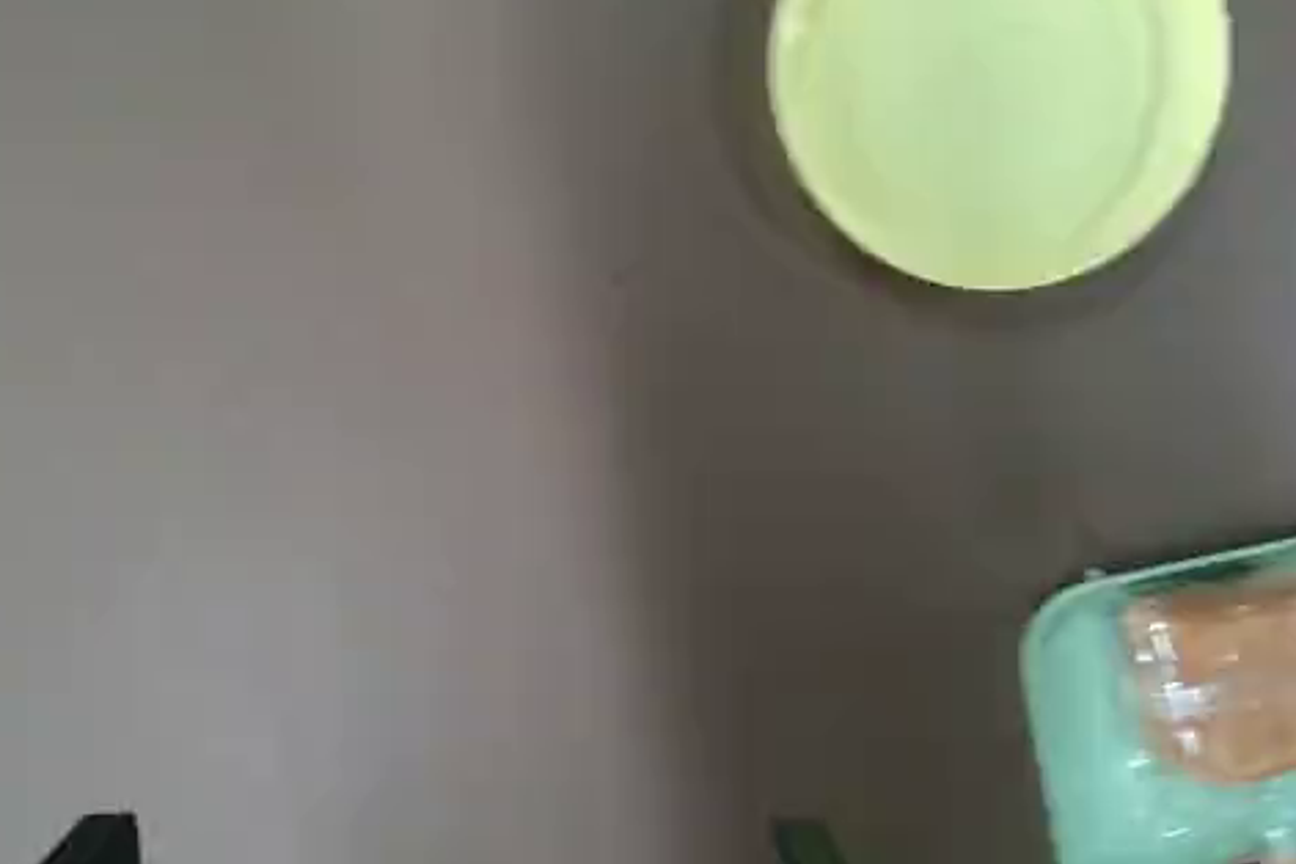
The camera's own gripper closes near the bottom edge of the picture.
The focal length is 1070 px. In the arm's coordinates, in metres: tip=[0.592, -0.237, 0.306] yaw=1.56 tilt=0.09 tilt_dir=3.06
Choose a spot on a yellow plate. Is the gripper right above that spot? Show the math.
Yellow plate: at (1002, 45)
Where the gripper would land: (505, 576)
Error right in the image: about 0.211 m
Error up in the image: about 0.224 m
Image right, in the arm's axes = (cos(yaw), sin(yaw)) = (cos(1.56), sin(1.56)) = (0.011, 1.000)
Image up, in the arm's axes = (-sin(yaw), cos(yaw)) = (-1.000, 0.011)
Move = error right * image right + error up * image up = 0.211 * (0.011, 1.000) + 0.224 * (-1.000, 0.011) = (-0.222, 0.213) m
Target = tip + move = (0.592, -0.237) + (-0.222, 0.213) = (0.370, -0.024) m
Distance to move = sqrt((-0.222)^2 + 0.213^2) = 0.308 m
Lined up (within 0.02 m)? 0.308 >= 0.02, so no
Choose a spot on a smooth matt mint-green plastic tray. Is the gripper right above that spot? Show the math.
Smooth matt mint-green plastic tray: at (1137, 829)
Where the gripper would land: (505, 576)
Error right in the image: about 0.280 m
Error up in the image: about -0.114 m
Image right, in the arm's axes = (cos(yaw), sin(yaw)) = (cos(1.56), sin(1.56)) = (0.011, 1.000)
Image up, in the arm's axes = (-sin(yaw), cos(yaw)) = (-1.000, 0.011)
Move = error right * image right + error up * image up = 0.280 * (0.011, 1.000) + (-0.114) * (-1.000, 0.011) = (0.117, 0.279) m
Target = tip + move = (0.592, -0.237) + (0.117, 0.279) = (0.709, 0.042) m
Distance to move = sqrt(0.117^2 + 0.279^2) = 0.303 m
Lined up (within 0.02 m)? 0.303 >= 0.02, so no
